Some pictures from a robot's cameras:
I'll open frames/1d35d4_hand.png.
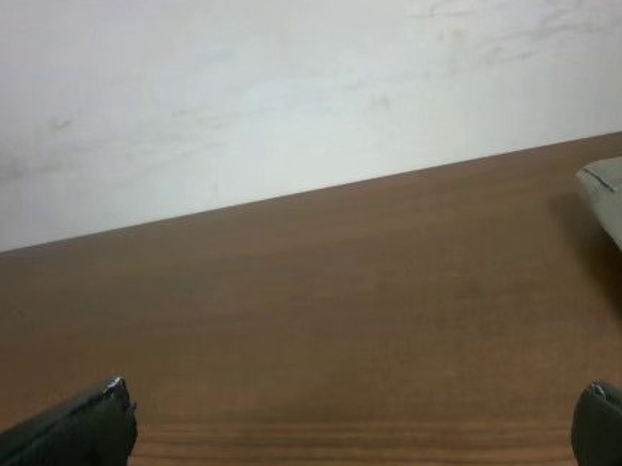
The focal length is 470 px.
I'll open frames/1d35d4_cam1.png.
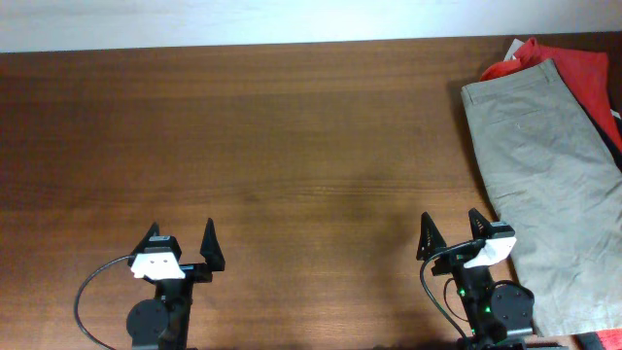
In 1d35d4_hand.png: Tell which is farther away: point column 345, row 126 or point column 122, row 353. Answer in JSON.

{"estimate": "point column 345, row 126"}

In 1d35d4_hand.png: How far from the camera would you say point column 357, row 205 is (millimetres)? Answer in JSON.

{"estimate_mm": 584}

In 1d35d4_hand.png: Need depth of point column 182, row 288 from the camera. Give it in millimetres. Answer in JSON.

{"estimate_mm": 540}

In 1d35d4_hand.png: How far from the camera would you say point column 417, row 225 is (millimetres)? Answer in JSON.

{"estimate_mm": 496}

